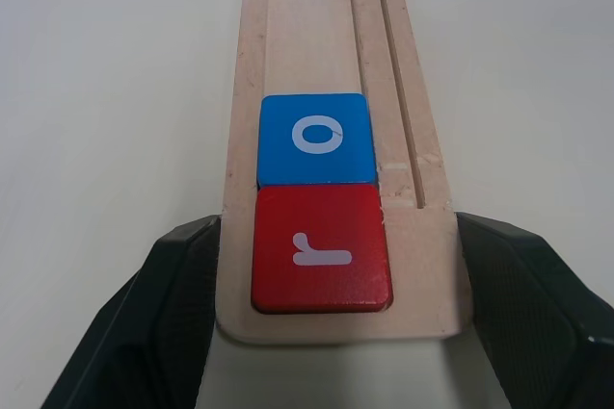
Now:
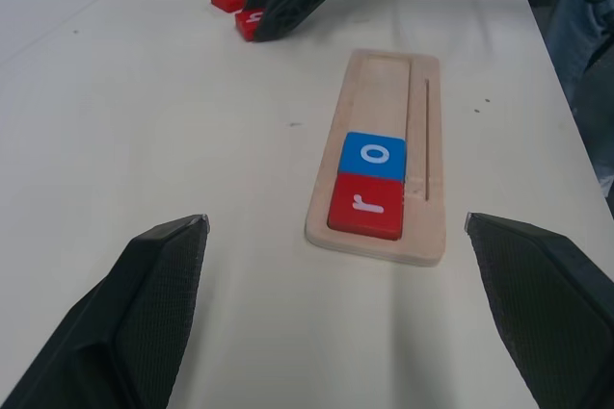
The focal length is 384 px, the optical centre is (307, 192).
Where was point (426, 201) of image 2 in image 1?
[421, 209]
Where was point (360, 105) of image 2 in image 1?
[276, 36]
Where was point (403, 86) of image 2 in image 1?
out of view
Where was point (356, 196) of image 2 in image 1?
[297, 238]
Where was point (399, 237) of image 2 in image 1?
[389, 302]
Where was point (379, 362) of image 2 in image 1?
out of view
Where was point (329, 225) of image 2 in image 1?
[258, 309]
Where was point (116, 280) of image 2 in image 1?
on the gripper
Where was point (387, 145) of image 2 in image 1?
[336, 112]
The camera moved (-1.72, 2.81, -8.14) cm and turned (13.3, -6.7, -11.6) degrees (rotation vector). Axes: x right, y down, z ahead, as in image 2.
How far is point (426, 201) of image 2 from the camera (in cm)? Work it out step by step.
Match in image 1: (421, 209)
Lens distortion: small
Without the rotation = (421, 209) rotated by (-13.3, 6.7, 11.6) degrees = (463, 333)
Parallax in y = 333 - 201 = 132 px
Pixels from centre = 333 - 192 = 141 px
Depth = (focal length * move down - pixels from centre * move ahead) / parallax = (384 * 2.81 - 141 * (-8.14)) / 132 = (1079.04 - (-1147.74)) / 132 = 2226.78 / 132 = 16.9 cm
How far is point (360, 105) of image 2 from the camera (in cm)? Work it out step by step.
Match in image 1: (276, 36)
Lens distortion: small
Without the rotation = (276, 36) rotated by (-13.3, 6.7, 11.6) degrees = (343, 133)
Parallax in y = 133 - 105 = 28 px
Pixels from centre = 133 - 192 = -59 px
Depth = (focal length * move down - pixels from centre * move ahead) / parallax = (384 * 2.81 - (-59) * (-8.14)) / 28 = (1079.04 - 480.26) / 28 = 598.78 / 28 = 21.4 cm
